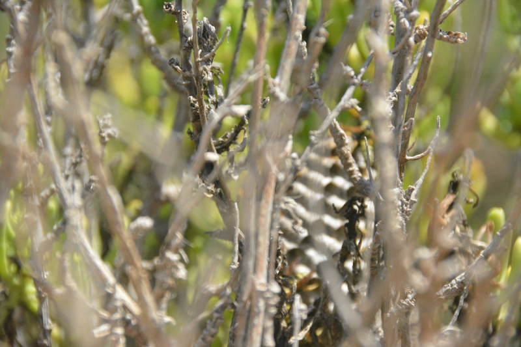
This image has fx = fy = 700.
(1) distance from camera to the thin branch fork located at (473, 267)?
Solution: 20.6 cm
